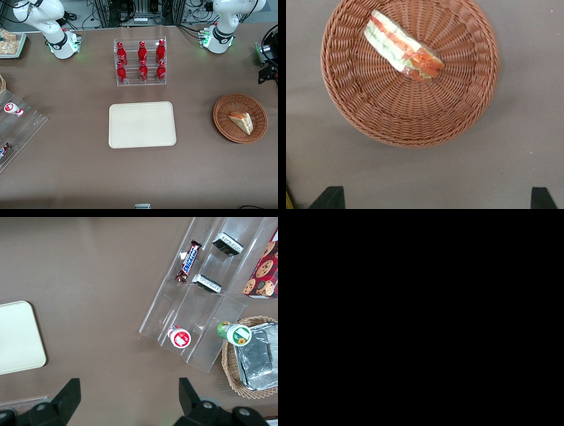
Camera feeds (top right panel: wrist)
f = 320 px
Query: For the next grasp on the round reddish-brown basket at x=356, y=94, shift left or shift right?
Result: For the round reddish-brown basket at x=356, y=94, it's left.
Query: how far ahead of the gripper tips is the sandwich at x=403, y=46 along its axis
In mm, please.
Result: 309 mm along the approach axis.
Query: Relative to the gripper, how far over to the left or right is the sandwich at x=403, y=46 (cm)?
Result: 7.4 cm left to line up with the sandwich at x=403, y=46.
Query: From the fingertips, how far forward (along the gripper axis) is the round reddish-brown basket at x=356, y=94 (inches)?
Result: Something like 16.1 in.
